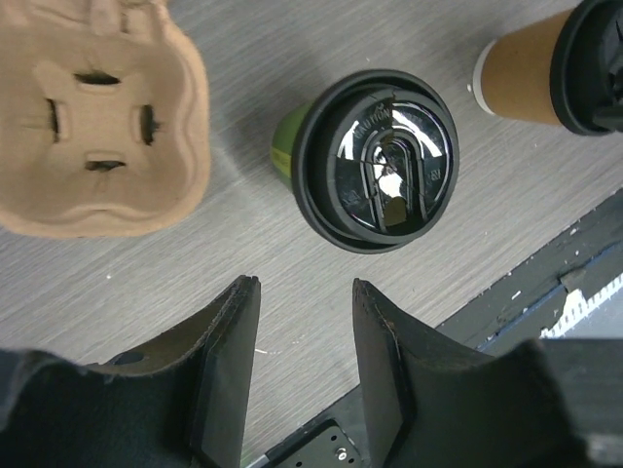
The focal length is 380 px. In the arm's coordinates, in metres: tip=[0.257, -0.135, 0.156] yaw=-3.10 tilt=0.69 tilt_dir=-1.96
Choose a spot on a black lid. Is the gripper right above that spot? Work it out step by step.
Black lid: pixel (587, 62)
Spot straight below the gripper: (241, 212)
Gap right in the image: about 0.191 m
Gap up in the image: about 0.097 m
Image right, in the arm's axes = (cos(yaw), sin(yaw)) = (cos(-3.10), sin(-3.10)) = (-0.999, -0.042)
Image up, in the arm's axes = (-sin(yaw), cos(yaw)) = (0.042, -0.999)
Move = gap right * image right + gap up * image up = 0.191 * (-0.999, -0.042) + 0.097 * (0.042, -0.999) = (-0.187, -0.105) m
Goal = tip + move = (0.257, -0.135) + (-0.187, -0.105) = (0.070, -0.240) m
Length of the move = sqrt((-0.187)^2 + (-0.105)^2) = 0.214 m
Lined up (within 0.02 m)? 0.214 >= 0.02, so no
